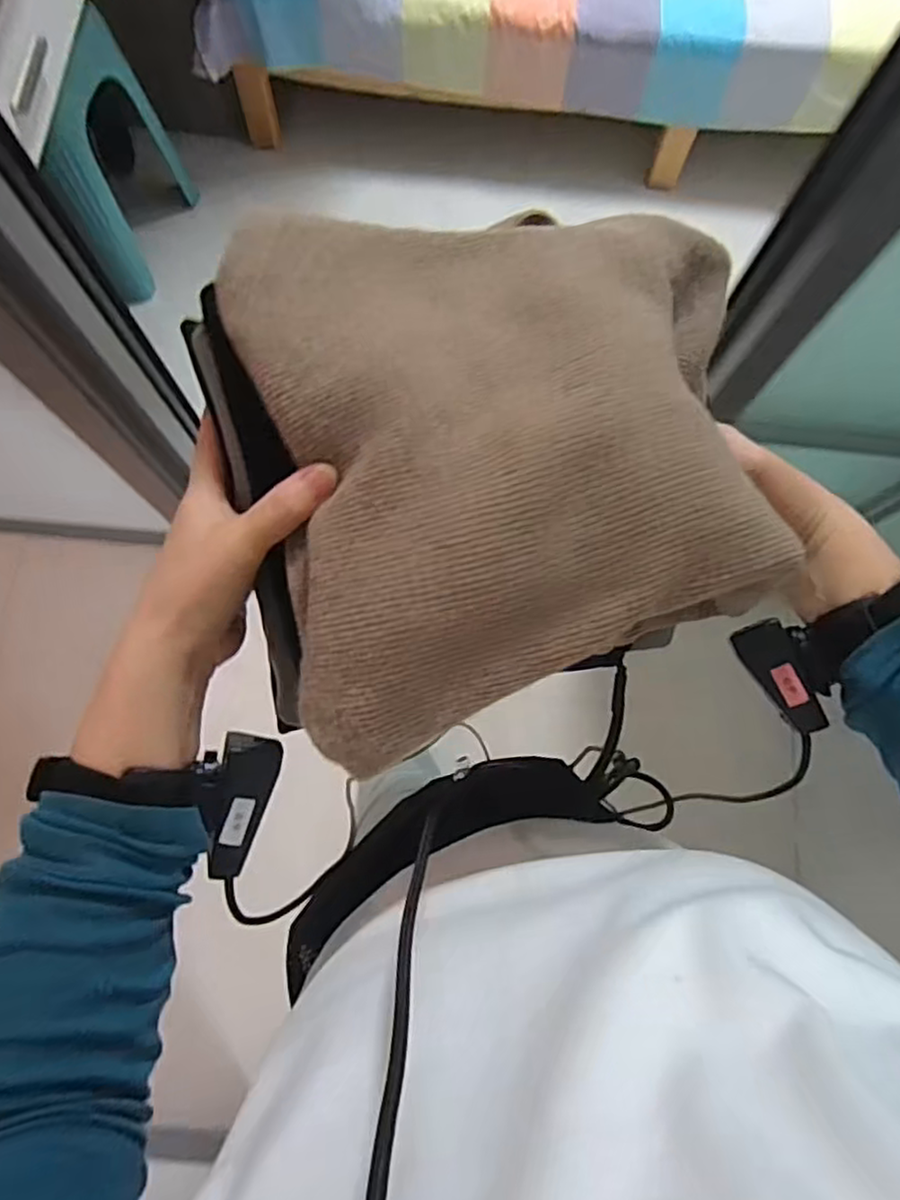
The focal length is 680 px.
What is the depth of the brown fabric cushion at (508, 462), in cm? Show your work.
Edges: (283, 547), (802, 551)
True size ~ 24.3 cm
Size in the image = sqrt((802 - 283)**2 + (551 - 547)**2) = 519 px
Depth = focal length * true size / size in the image = 680 * 24.3 / 519 = 31.8 cm
